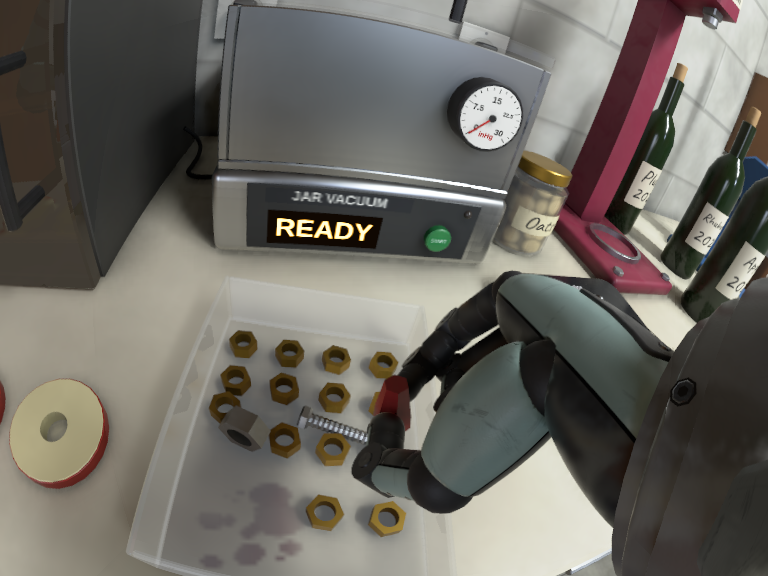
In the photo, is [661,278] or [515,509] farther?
[661,278]

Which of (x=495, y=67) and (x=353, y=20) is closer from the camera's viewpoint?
(x=353, y=20)

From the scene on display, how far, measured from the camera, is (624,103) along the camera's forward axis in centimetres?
39.0

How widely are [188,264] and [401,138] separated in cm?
20.0

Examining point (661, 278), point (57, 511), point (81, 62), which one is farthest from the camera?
point (661, 278)

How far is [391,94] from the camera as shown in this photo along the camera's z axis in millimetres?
245

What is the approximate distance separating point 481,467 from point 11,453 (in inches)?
9.30

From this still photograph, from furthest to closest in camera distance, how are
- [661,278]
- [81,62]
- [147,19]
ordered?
[661,278], [147,19], [81,62]

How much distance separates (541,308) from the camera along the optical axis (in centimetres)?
8.4

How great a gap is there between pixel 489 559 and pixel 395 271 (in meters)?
0.241

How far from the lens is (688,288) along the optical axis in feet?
1.362

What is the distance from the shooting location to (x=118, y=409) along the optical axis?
170mm

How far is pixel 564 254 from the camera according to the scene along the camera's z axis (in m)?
0.440

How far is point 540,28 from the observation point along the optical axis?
479 millimetres

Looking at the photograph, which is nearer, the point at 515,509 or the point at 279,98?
the point at 515,509

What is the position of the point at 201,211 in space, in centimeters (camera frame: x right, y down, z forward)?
(-18.6, -7.8, 34.1)

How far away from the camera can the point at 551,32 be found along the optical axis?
485mm

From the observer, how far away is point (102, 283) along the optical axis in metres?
0.237

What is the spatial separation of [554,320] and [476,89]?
8.41 inches

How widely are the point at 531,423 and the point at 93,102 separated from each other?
0.304m

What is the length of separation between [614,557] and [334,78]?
27.7cm

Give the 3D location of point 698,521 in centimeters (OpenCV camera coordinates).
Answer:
(3.3, 2.4, 2.3)

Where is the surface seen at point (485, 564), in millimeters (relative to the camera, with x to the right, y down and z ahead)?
(53, 144, 151)
